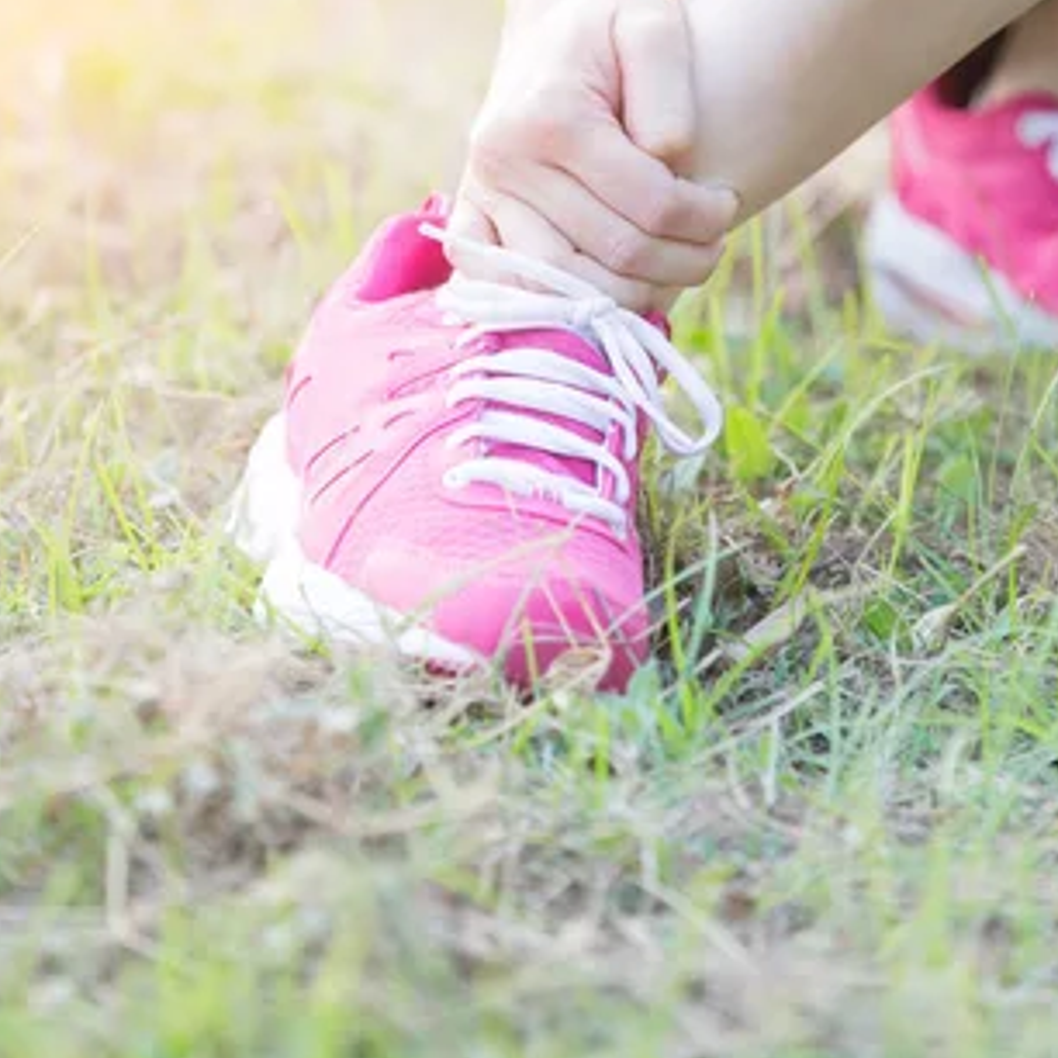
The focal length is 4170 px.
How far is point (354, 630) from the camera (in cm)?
138.6
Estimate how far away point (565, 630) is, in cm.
136.5
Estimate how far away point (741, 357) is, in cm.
178.7
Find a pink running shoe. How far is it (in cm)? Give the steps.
Location: (465, 461)
Endpoints: (385, 644), (548, 271)
Span in pixels = sqrt((548 - 385)^2 + (644 - 271)^2) = 407 px
Actual span ≈ 14.0 cm
Depth = focal length * actual span / span in pixels = 4170 * 14.0 / 407 = 143.4 cm
